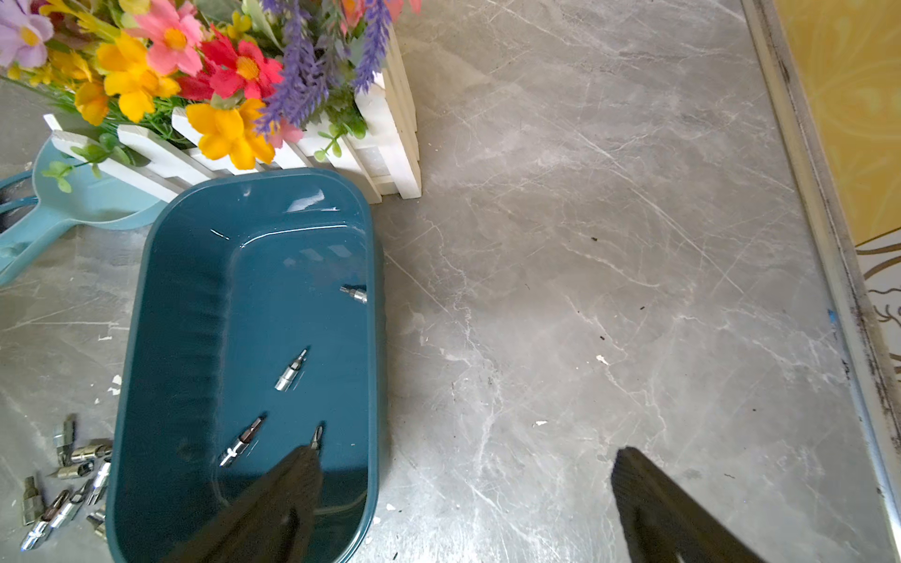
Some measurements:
From the camera, which is not to the right of the other, the white picket fence near (x=377, y=161) or the light blue dustpan near (x=108, y=204)?
the light blue dustpan
Tap the light blue dustpan near (x=108, y=204) on its side farthest from the white picket fence near (x=377, y=161). Does it scoot left or right as the camera sees it?
right
If only the left half of the picture were kept, would the dark teal storage box near (x=258, y=243) be cropped out?
no
